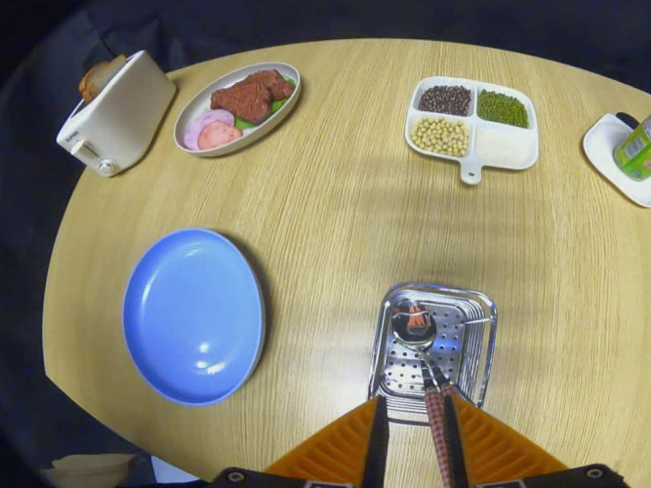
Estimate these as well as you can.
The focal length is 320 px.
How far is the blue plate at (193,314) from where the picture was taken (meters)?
0.320

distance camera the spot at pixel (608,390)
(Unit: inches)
7.2

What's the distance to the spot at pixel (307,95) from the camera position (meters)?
0.401

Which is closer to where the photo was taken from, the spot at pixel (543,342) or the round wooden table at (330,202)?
spot at pixel (543,342)

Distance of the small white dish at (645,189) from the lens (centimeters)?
22.7

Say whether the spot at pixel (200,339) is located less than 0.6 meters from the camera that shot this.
yep

